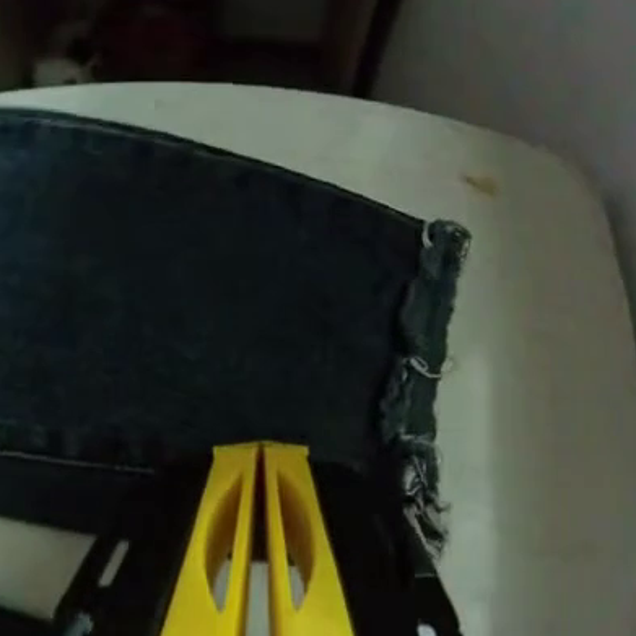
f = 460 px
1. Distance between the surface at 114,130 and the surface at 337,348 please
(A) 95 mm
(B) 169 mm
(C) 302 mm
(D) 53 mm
B
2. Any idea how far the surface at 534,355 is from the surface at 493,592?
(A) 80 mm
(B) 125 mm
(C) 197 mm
B
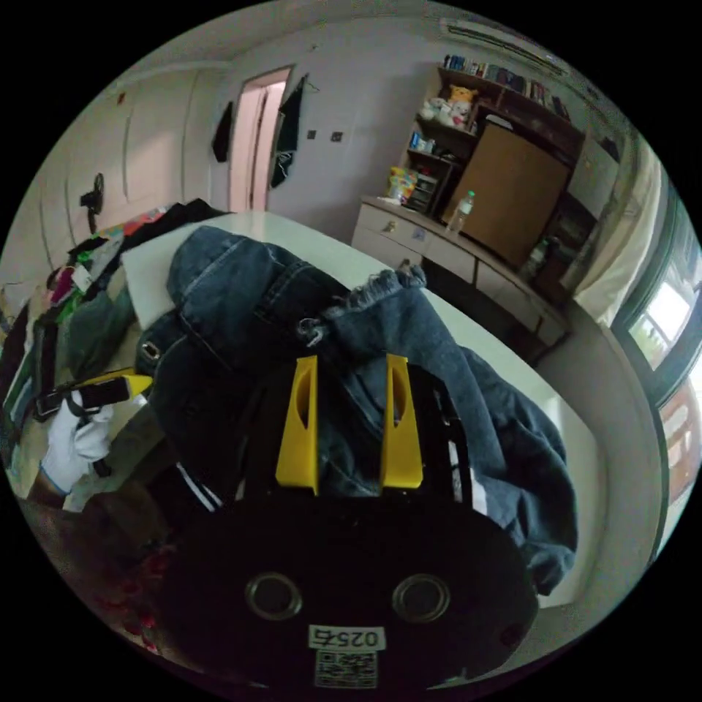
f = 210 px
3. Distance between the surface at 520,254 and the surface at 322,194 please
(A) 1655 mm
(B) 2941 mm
A
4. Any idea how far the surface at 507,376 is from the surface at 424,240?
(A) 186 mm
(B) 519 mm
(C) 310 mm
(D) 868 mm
D
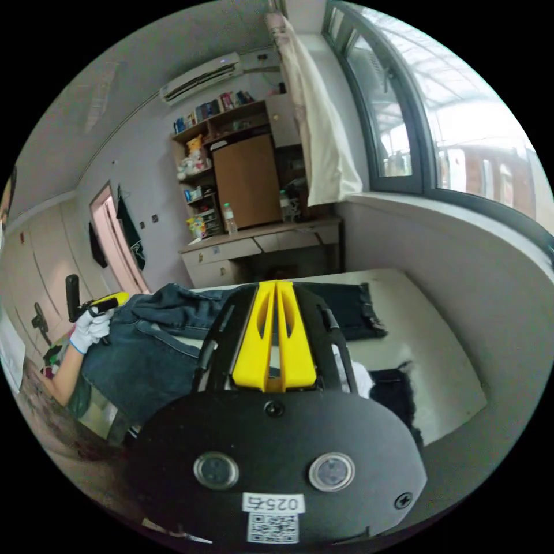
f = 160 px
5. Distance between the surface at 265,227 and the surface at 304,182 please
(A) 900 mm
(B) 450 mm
B
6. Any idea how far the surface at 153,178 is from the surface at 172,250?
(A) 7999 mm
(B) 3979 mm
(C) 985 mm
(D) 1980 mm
C
